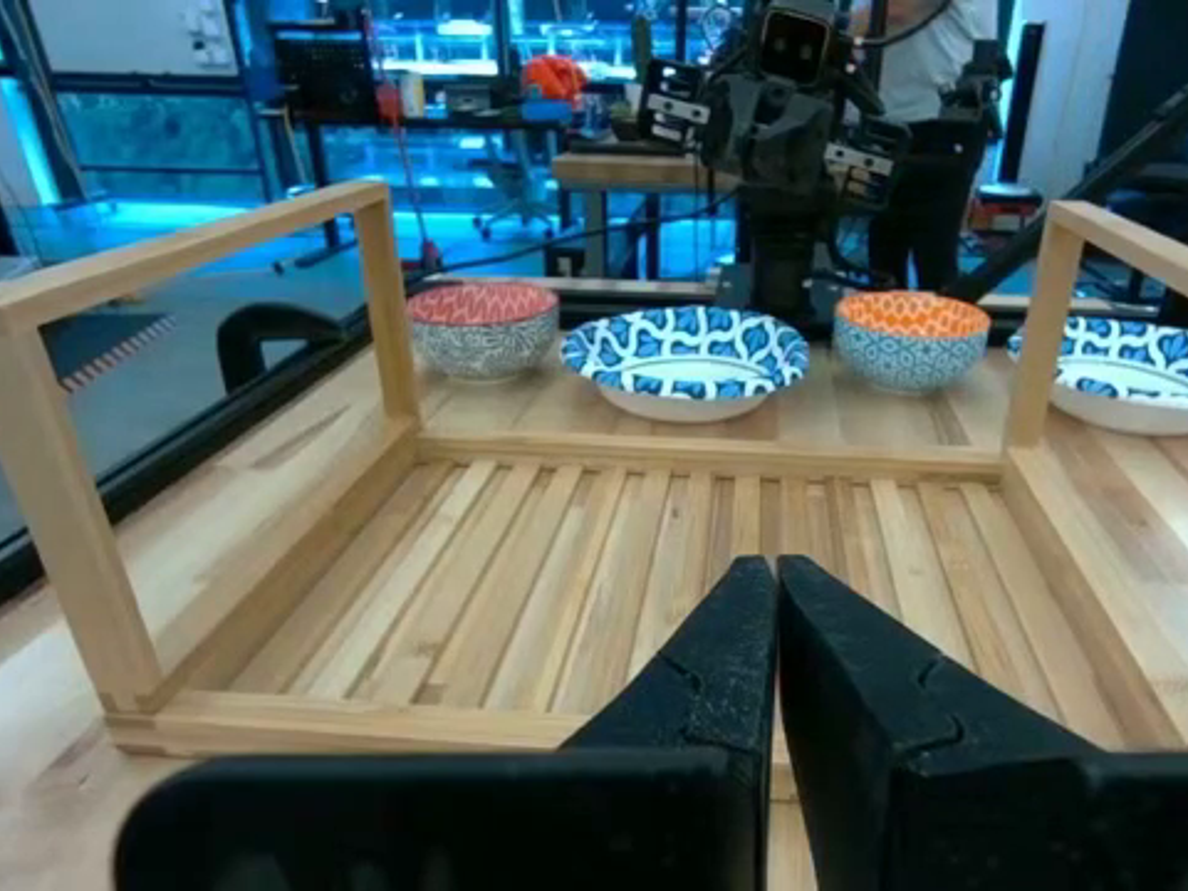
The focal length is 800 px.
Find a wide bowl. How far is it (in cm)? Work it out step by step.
Location: (748, 357)
Edge pixels: (565, 365), (808, 365)
Span in the image = 808 − 565 = 243 px
Physical span ≈ 17.5 cm
Depth = focal length × physical span / span in the image = 800 × 17.5 / 243 = 57.6 cm
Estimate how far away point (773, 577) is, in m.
0.097
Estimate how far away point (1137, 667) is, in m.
0.319
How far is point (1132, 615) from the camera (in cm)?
34.6
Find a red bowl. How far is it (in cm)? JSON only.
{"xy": [501, 300], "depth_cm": 64.3}
